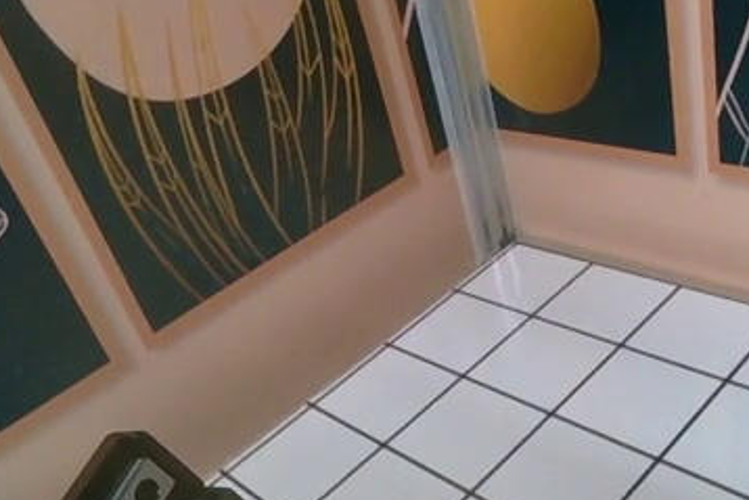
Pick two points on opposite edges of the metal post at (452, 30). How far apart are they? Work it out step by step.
Physical size ~ 5.3 cm
Edges: (423, 37), (474, 25)
Size in pixels = sqrt((474 - 423)**2 + (37 - 25)**2) = 52 px
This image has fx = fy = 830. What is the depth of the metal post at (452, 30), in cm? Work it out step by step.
Depth = focal length * physical size / size in pixels = 830 * 5.3 / 52 = 84.6 cm
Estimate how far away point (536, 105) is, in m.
0.832
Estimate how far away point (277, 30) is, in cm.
72.0
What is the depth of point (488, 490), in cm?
62.3
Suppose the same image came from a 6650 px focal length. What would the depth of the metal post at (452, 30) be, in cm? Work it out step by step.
Depth = focal length * physical size / size in pixels = 6650 * 5.3 / 52 = 677.8 cm
